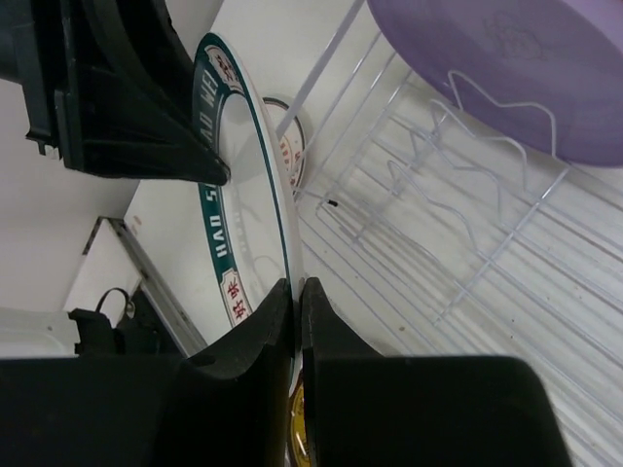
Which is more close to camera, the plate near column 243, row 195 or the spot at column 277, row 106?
The plate near column 243, row 195
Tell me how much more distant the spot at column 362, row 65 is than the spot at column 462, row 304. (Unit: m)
0.094 meters
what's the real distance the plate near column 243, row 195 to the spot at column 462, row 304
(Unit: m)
0.221 meters
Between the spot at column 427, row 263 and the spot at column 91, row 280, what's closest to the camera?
The spot at column 427, row 263
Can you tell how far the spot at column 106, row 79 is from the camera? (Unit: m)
0.179 meters
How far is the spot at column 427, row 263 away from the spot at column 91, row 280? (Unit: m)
0.664 meters
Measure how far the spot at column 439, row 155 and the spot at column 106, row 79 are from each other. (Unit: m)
0.285 meters
